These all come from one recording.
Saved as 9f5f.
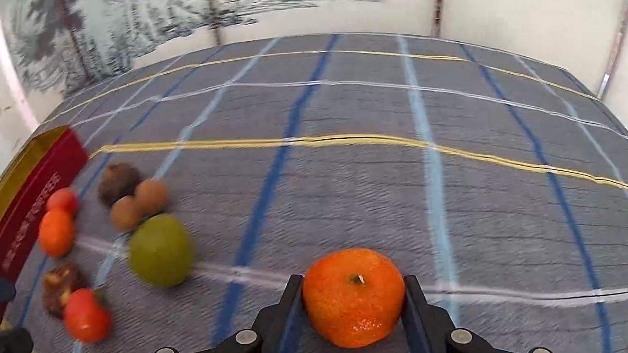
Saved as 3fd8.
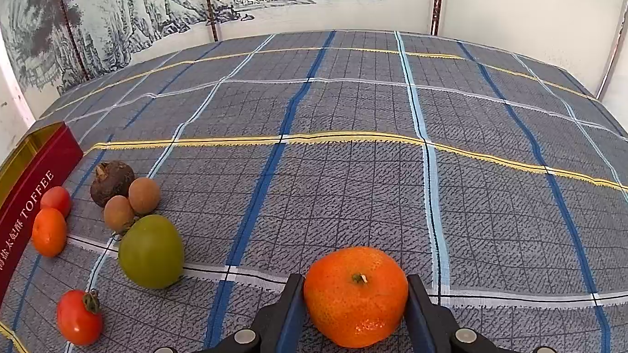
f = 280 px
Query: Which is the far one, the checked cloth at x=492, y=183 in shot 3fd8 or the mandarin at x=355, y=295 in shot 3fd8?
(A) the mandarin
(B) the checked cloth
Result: (B)
